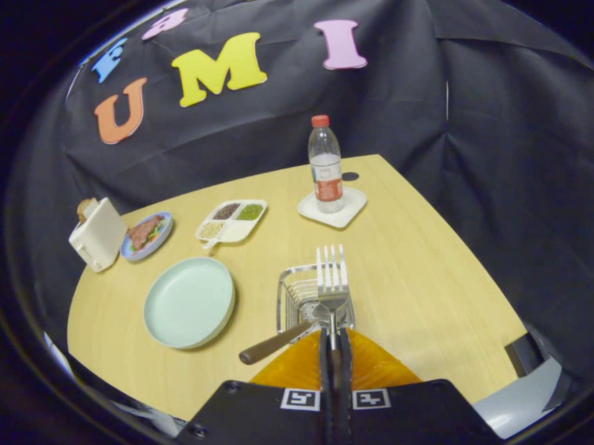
**Could you check which is nearer to the camera, the pale green round plate near (188, 303) or the wooden desk near (431, 289)?**
Closer: the wooden desk

**Which sits further from the lens, point (218, 282) or point (315, 358)?**
That would be point (218, 282).

**Give me the range from the camera to point (440, 79).**
585 mm, roughly.

**Tell me whether point (241, 330) is closer to the camera than point (286, 138).**
yes

**Distance of point (446, 204) from camera < 400 mm?**
no

**distance from camera to point (435, 378)?**
I'd estimate 155 mm.

